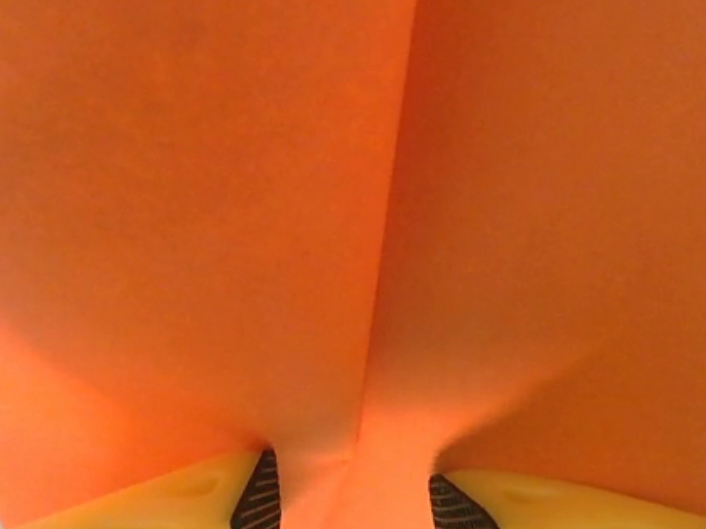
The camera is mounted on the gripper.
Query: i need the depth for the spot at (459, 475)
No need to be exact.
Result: 84 millimetres
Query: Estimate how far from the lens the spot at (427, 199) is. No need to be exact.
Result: 69 millimetres
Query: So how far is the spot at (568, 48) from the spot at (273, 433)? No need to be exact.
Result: 62 millimetres
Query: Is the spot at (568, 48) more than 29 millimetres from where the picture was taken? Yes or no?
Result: yes
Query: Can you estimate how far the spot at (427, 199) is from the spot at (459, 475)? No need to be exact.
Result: 37 millimetres
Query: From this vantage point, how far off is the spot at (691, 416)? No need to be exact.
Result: 70 millimetres
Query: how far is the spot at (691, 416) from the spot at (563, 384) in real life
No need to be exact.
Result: 13 millimetres
